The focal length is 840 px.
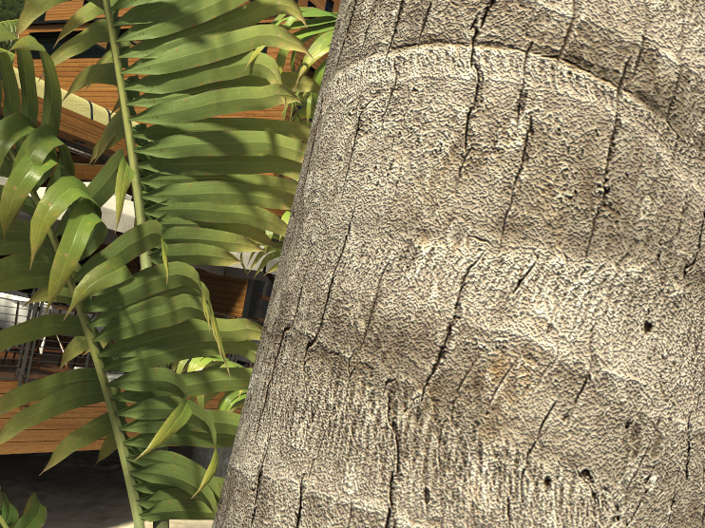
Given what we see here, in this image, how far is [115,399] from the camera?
2004 mm

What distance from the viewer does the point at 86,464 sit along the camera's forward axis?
12791mm

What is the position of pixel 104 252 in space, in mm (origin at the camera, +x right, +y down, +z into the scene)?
(-568, -27, 1904)

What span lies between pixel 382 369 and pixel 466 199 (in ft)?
0.41

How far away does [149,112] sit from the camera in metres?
2.03

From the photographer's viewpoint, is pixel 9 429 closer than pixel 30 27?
Yes

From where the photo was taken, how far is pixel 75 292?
1.58 m

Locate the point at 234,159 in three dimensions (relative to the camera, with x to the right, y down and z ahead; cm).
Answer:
(-30, -27, 213)

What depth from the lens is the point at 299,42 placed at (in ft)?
6.37

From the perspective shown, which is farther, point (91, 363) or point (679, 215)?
point (91, 363)

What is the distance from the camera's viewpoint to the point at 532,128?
56cm

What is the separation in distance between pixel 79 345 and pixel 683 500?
2.04m

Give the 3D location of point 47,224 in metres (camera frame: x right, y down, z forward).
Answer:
(-0.58, -0.08, 1.58)

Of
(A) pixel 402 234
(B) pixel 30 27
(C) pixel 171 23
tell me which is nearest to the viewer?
(A) pixel 402 234

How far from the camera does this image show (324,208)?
2.10ft

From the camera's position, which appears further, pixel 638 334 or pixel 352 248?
pixel 352 248

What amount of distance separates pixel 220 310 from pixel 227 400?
40.0ft

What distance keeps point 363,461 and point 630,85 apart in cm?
30

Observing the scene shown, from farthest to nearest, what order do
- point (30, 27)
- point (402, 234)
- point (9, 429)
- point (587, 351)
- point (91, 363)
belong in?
point (30, 27), point (91, 363), point (9, 429), point (402, 234), point (587, 351)

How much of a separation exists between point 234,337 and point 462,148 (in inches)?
54.5

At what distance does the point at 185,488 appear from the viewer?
78.6 inches

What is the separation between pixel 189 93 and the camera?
2.06 metres

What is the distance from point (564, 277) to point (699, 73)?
6.7 inches
